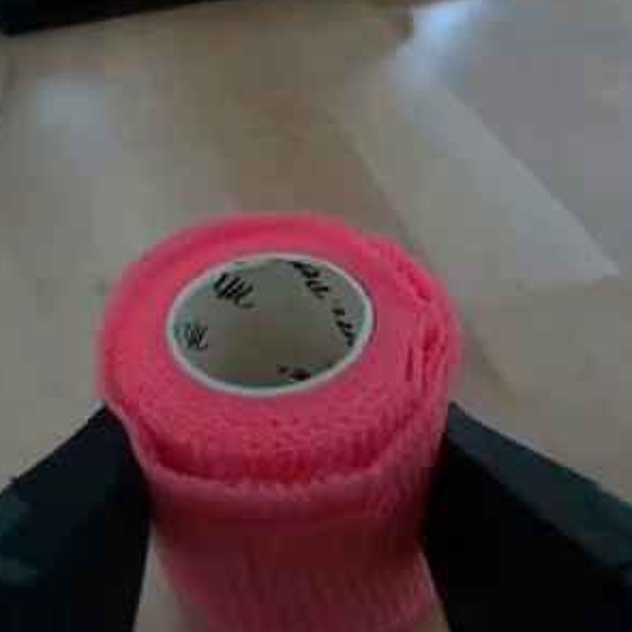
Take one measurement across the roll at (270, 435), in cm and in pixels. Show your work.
Physical size ≈ 3.9 cm
Edge pixels: (124, 420), (435, 452)
Size in pixels = √((435 − 124)² + (452 − 420)²) = 313 px
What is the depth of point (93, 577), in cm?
7.2
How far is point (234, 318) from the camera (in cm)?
10.3
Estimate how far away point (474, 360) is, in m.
0.159
